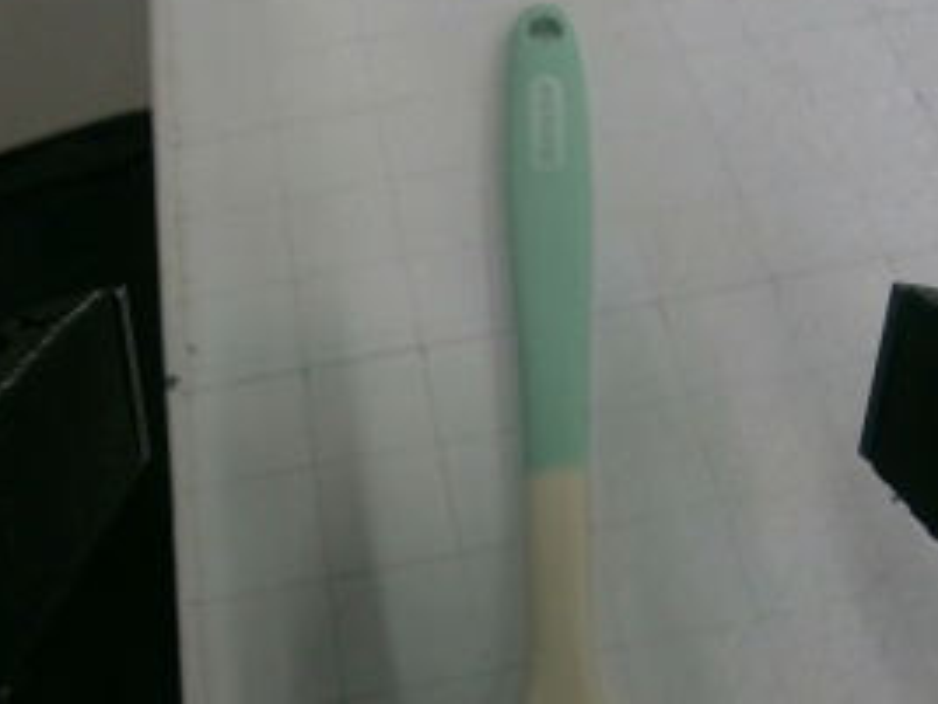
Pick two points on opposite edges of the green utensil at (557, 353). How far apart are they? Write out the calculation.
True size ≈ 1.3 cm
Opposite edges: (518, 354), (588, 353)
Size in the image = √((588 - 518)² + (354 - 353)²) = 70 px
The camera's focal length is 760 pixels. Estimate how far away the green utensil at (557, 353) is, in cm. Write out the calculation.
Depth = focal length × true size / size in the image = 760 × 1.3 / 70 = 14.1 cm
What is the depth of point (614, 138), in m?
0.168
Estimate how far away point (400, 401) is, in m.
0.147
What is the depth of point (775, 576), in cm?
13.0
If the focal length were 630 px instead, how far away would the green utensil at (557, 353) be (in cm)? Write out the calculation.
Depth = focal length × true size / size in the image = 630 × 1.3 / 70 = 11.7 cm
